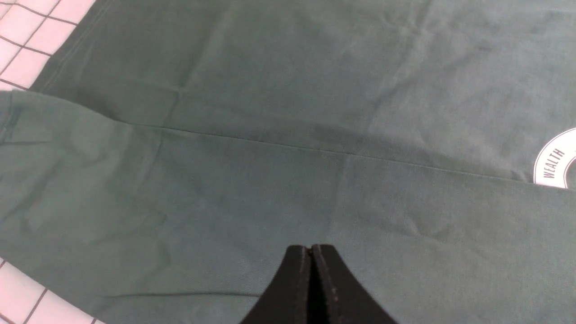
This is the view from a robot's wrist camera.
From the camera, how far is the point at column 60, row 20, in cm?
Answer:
41.8 centimetres
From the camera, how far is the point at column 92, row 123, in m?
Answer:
0.344 metres
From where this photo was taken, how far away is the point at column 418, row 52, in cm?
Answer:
31.5 centimetres
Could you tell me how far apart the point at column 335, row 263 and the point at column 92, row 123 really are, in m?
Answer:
0.309 metres
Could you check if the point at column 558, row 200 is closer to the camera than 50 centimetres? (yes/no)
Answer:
yes
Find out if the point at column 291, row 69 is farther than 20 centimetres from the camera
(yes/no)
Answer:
yes
